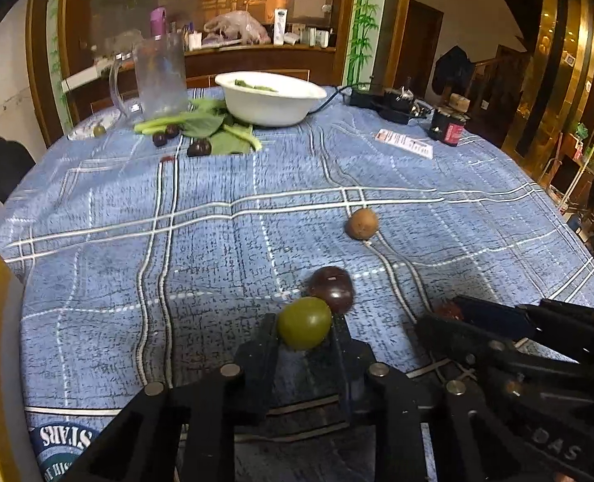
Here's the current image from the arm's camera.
Question: What is the depth value of the green fruit located at (304, 322), in mm? Roughly is fine. Tell me briefly.
Answer: Maybe 106 millimetres.

Question: Tell me whether the surface at (516, 231) is closer to the camera than the surface at (172, 241). Answer yes or no.
Answer: No.

Question: The surface at (124, 166) or the surface at (100, 363), which one's closer? Tell me briefly.
Answer: The surface at (100, 363), it seems.

Question: Which is closer to where the photo was taken from, the surface at (316, 184) or the surface at (380, 409)? Tell me briefly.
Answer: Going with the surface at (380, 409).

Question: Give the depth of the surface at (166, 275) relative to the camera. I need it in mm. Roughly is fine. Tell me briefly.
Answer: Close to 144 millimetres.

Question: How far is it from the surface at (316, 184) over to the green fruit located at (304, 322), in mm? Roughly is fine. Tell me briefly.
Answer: About 141 millimetres, straight-line.

